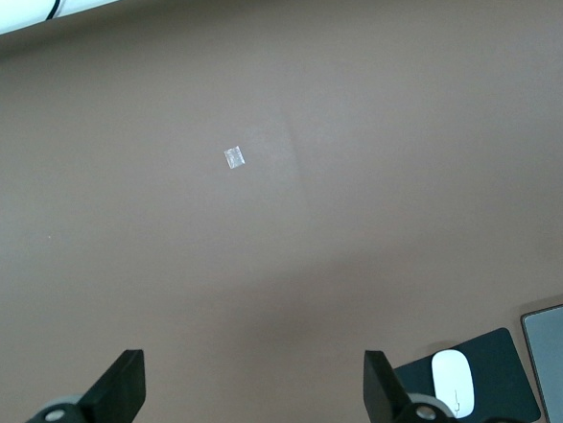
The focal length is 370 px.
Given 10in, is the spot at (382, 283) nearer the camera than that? No
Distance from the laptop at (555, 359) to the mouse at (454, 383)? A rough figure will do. About 6in
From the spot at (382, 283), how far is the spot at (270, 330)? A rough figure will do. About 8in
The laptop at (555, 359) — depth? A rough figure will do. About 23in
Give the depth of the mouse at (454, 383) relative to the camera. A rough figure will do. About 23in
